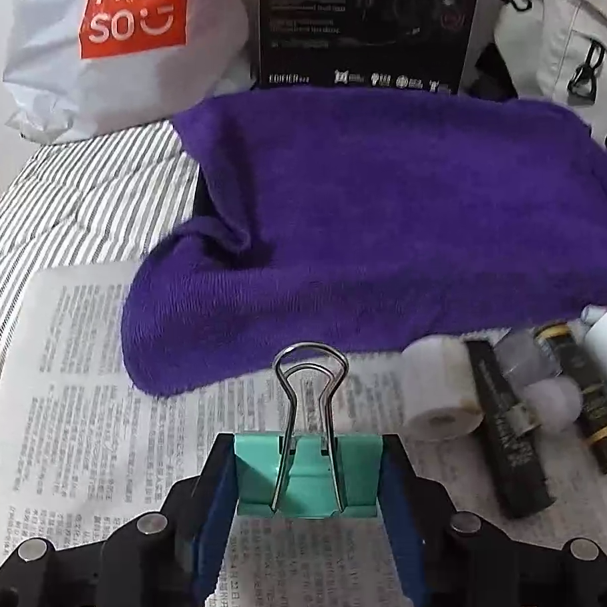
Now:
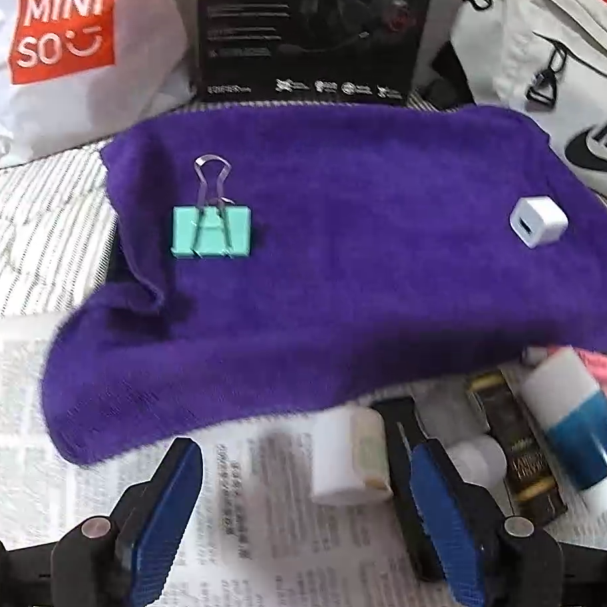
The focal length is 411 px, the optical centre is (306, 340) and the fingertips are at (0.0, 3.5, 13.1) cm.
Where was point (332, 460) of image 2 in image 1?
[425, 385]
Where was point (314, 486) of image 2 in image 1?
[405, 413]
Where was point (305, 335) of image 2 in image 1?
[388, 276]
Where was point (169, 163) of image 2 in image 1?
[243, 132]
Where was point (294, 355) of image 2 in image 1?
[377, 296]
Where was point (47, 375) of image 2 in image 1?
[129, 303]
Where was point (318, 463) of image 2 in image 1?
[408, 392]
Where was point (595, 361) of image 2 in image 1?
out of view
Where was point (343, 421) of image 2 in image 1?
[433, 349]
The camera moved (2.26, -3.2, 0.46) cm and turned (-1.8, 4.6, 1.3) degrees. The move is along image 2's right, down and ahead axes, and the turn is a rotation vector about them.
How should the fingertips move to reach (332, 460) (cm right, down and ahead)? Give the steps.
Same point in image 1: (425, 385)
Lens distortion: small
Without the rotation = (425, 385) rotated by (1.8, -4.6, -1.3) degrees = (391, 369)
Shift in y = 369 - 460 = -91 px
Pixels from centre = 369 - 340 = 29 px
Depth = (focal length * move down - pixels from centre * move ahead) / shift = (411 * (-3.2) - 29 * 0.46) / (-91) = (-1315.2 - 13.34) / (-91) = -1328.54 / (-91) = 14.6 cm
Right of the camera ~ 1.0 cm
Down from the camera ~ 4.4 cm
Offset = (right, down, depth) - fingertips = (1.0, 4.4, 14.6) - (0.0, 3.5, 13.1) = (1.0, 0.9, 1.5) cm
Between the fingers? maybe
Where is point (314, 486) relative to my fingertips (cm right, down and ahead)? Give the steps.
Same point in image 1: (405, 413)
Lens distortion: small
Without the rotation = (405, 413) rotated by (1.8, -4.6, -1.3) degrees = (372, 397)
Shift in y = 397 - 486 = -89 px
Pixels from centre = 397 - 340 = 57 px
Depth = (focal length * move down - pixels from centre * move ahead) / shift = (411 * (-3.2) - 57 * 0.46) / (-89) = (-1315.2 - 26.22) / (-89) = -1341.42 / (-89) = 15.1 cm
Right of the camera ~ 0.3 cm
Down from the camera ~ 5.6 cm
Offset = (right, down, depth) - fingertips = (0.3, 5.6, 15.1) - (0.0, 3.5, 13.1) = (0.3, 2.1, 2.0) cm
Between the fingers? no
